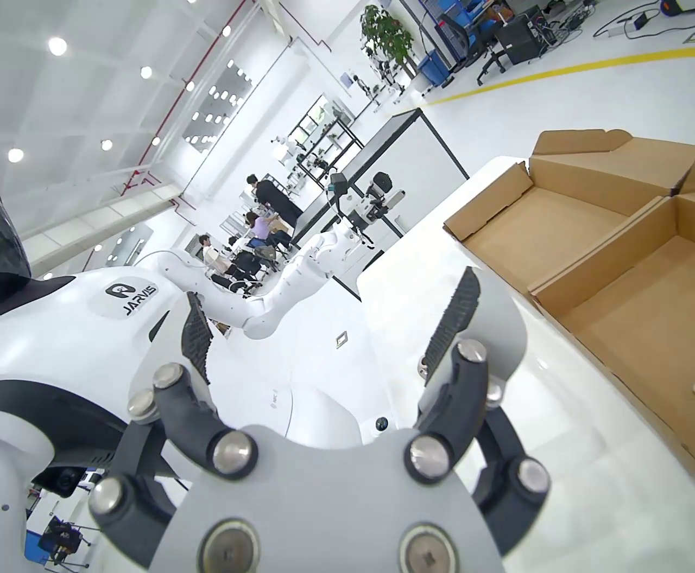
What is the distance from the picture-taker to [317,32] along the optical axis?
4.538 metres

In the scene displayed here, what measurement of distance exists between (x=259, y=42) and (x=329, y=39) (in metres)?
1.394

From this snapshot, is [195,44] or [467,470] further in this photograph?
[195,44]

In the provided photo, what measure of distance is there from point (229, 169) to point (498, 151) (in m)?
5.440

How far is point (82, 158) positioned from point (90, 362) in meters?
5.973

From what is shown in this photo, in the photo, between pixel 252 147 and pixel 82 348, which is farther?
pixel 252 147

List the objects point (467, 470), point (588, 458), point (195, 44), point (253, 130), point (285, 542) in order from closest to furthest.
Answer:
point (285, 542), point (588, 458), point (467, 470), point (195, 44), point (253, 130)

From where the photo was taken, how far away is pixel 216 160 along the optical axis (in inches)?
225.07

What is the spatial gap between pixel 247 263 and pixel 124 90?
344.3cm

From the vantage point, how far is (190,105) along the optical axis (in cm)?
511.1

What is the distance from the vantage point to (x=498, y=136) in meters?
2.167

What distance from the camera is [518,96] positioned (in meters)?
2.313

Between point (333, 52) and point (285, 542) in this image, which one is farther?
point (333, 52)

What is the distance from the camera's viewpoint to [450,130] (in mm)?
3114

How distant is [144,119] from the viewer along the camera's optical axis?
4.765m

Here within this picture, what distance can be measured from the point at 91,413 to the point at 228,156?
6430 mm

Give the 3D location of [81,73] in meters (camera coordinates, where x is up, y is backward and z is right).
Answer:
(2.811, -3.242, -3.362)

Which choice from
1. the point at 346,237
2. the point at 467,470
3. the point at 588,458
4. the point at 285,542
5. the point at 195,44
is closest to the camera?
the point at 285,542

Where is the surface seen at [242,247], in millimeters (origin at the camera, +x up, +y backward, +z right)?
(482, -4022, -1375)

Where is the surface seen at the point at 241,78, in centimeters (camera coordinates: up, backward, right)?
(406.7, -512.8, -179.8)

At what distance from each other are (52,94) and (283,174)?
372.1 centimetres

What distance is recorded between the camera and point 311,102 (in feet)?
17.202

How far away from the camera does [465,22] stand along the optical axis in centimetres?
340.0
